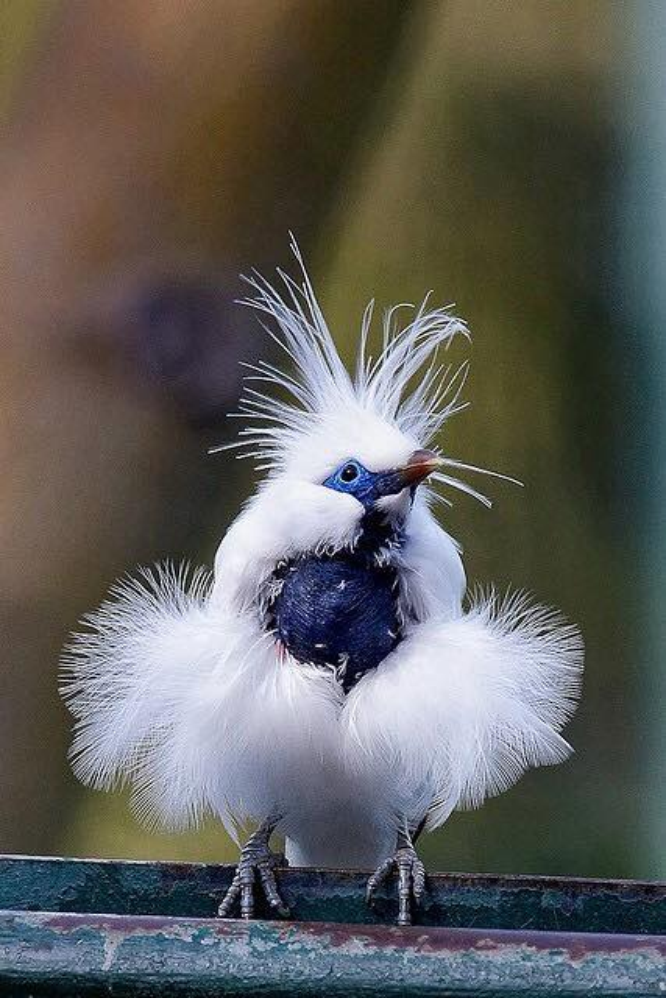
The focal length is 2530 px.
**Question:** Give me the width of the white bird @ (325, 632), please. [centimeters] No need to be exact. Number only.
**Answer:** 17

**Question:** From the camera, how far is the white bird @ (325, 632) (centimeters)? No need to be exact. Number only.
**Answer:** 92

